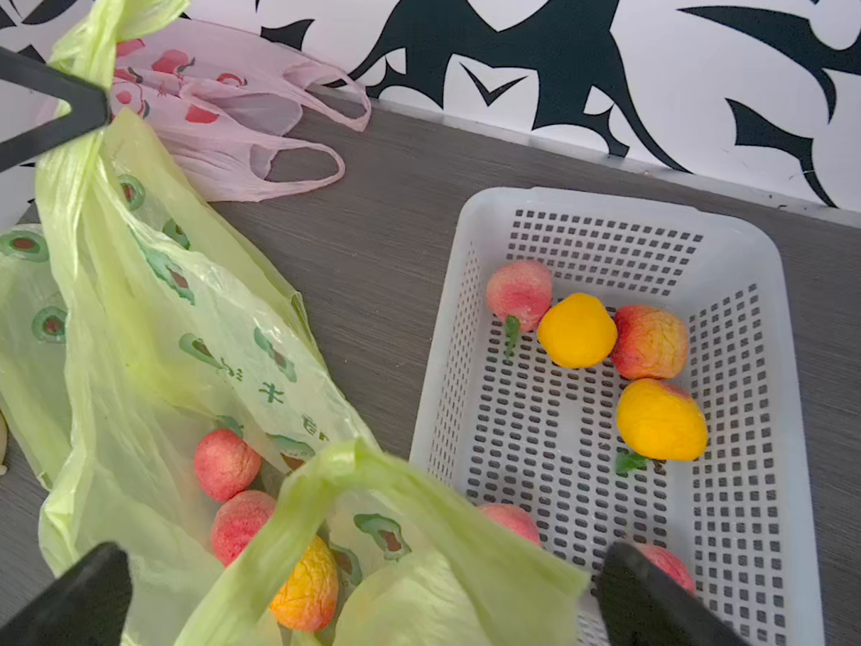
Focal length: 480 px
If you had to point to where the peach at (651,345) isn't, would you point left or right of centre?
=> Left.
On which side should I place a label so it sits over the peach, right or left?
=> Right.
